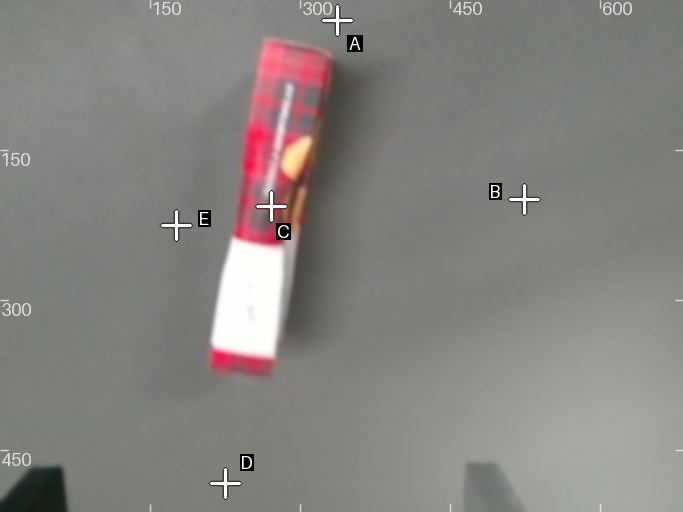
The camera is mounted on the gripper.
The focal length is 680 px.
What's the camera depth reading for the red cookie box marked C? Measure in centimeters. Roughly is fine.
40 centimetres
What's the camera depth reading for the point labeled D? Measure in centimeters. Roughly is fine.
56 centimetres
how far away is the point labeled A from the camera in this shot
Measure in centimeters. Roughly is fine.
48 centimetres
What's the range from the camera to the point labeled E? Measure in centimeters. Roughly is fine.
51 centimetres
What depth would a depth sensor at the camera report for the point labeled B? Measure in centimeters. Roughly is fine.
51 centimetres
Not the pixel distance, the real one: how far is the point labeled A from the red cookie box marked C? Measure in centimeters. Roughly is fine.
16 centimetres
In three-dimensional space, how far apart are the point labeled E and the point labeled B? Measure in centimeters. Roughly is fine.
26 centimetres
